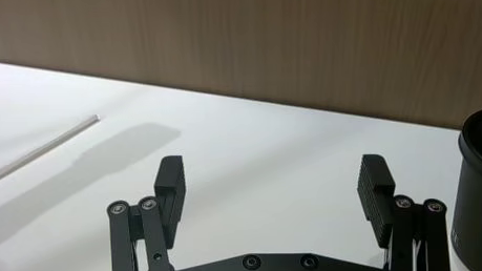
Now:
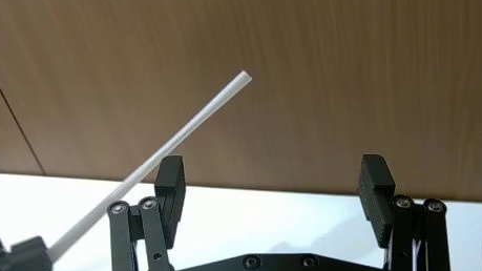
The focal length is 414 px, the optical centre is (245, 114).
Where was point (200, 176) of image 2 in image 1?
[137, 73]
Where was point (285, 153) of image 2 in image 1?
[241, 55]
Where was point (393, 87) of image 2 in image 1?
out of view
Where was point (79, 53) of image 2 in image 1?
out of view
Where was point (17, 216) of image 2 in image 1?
out of view
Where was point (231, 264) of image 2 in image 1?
on the gripper
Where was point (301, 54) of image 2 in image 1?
out of view
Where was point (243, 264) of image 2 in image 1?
on the gripper
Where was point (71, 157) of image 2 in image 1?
out of view
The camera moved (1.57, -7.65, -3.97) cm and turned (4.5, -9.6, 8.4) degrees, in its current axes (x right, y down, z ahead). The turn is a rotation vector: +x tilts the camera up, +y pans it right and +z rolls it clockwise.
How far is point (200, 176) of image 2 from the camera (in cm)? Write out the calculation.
In image 1: (137, 73)
Lens distortion: small
With the camera's turn undone = (137, 73) rotated by (-4.5, 9.6, -8.4) degrees = (206, 117)
Disparity in y = 117 - 176 = -59 px
Pixels from centre = 117 - 114 = 3 px
Depth = (focal length · move down - pixels from centre · move ahead) / disparity = (414 · (-7.65) - 3 · (-3.97)) / (-59) = (-3167.1 - (-11.91)) / (-59) = -3155.19 / (-59) = 53.5 cm
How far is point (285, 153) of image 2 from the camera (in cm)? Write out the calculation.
In image 1: (241, 55)
Lens distortion: small
With the camera's turn undone = (241, 55) rotated by (-4.5, 9.6, -8.4) degrees = (304, 83)
Disparity in y = 83 - 153 = -70 px
Pixels from centre = 83 - 114 = -31 px
Depth = (focal length · move down - pixels from centre · move ahead) / disparity = (414 · (-7.65) - (-31) · (-3.97)) / (-70) = (-3167.1 - 123.07) / (-70) = -3290.17 / (-70) = 47.0 cm
